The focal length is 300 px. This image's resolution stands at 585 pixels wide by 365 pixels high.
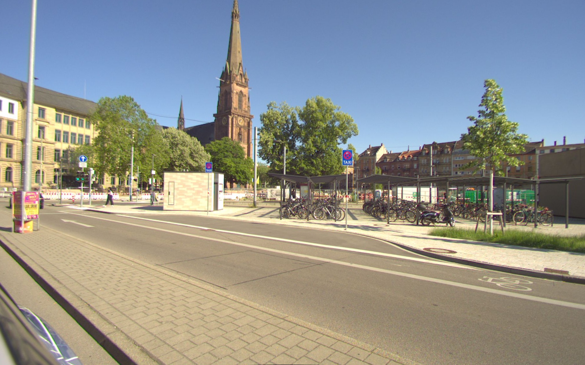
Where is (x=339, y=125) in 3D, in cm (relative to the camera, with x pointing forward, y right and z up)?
(6302, 1066, 1126)

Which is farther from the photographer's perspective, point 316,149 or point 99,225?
point 316,149

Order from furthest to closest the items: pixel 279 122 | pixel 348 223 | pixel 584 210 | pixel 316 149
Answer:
pixel 279 122
pixel 316 149
pixel 584 210
pixel 348 223

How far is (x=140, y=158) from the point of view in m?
62.1

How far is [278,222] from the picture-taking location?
15.2m

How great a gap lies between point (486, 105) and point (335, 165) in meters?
48.0

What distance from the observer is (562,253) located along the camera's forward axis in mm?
7926

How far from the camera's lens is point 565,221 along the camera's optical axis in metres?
17.8

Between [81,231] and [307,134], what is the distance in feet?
168

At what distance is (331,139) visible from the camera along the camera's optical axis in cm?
5885

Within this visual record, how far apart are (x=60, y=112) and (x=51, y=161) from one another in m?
11.5

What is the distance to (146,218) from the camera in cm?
1712

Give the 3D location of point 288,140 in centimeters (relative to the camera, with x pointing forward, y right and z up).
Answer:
(6196, 9, 824)

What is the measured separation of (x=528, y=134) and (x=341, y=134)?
48.9 m

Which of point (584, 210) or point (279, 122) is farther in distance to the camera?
point (279, 122)

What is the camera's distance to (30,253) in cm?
637

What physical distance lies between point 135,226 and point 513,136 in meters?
15.1

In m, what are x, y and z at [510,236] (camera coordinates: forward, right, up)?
(10.32, 7.56, -1.80)

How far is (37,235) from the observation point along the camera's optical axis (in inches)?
347

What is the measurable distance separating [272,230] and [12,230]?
29.2 feet

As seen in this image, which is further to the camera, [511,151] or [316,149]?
[316,149]

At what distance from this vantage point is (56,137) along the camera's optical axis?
6919 centimetres

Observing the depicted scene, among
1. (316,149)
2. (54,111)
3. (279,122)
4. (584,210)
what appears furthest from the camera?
(54,111)
